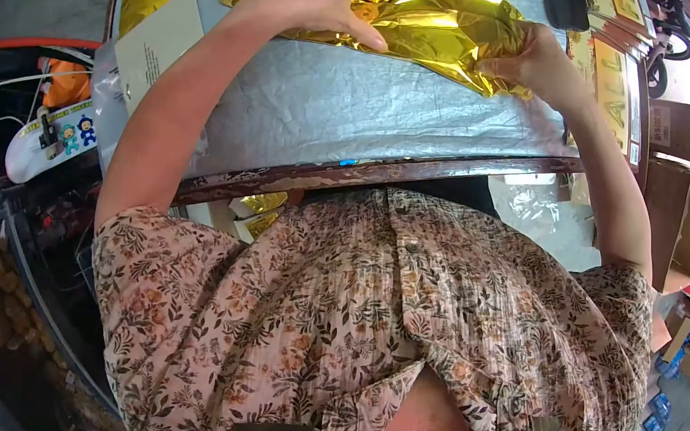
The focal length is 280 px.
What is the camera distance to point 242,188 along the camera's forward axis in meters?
0.34

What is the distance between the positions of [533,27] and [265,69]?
1.016ft

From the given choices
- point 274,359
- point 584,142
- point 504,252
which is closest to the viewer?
point 274,359

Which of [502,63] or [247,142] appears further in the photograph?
[247,142]

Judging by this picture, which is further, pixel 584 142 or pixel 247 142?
pixel 247 142

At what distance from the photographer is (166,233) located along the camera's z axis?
0.20 meters

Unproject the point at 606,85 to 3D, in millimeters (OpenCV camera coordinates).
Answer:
(372, -193, 236)

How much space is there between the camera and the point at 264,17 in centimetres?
16.8

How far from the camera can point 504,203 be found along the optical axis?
1.06m

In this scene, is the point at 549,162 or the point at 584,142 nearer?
the point at 584,142

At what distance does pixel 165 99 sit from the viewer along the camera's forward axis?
0.18 metres

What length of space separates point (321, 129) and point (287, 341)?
0.23 meters

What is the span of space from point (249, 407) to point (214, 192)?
0.27 metres

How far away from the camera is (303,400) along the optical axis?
0.15 metres

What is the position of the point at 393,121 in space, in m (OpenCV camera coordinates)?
(0.055, -0.108, 0.308)

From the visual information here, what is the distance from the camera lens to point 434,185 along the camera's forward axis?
50.3 centimetres

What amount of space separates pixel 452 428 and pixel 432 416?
1.7 centimetres

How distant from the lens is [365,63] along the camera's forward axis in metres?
0.29

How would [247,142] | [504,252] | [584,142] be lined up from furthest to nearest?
[247,142], [504,252], [584,142]

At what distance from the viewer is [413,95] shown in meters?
0.30

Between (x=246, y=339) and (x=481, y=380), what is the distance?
6.88 inches

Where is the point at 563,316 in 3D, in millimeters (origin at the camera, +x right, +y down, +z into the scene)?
(211, 99, 199)

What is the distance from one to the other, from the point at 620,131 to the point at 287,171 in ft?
1.60
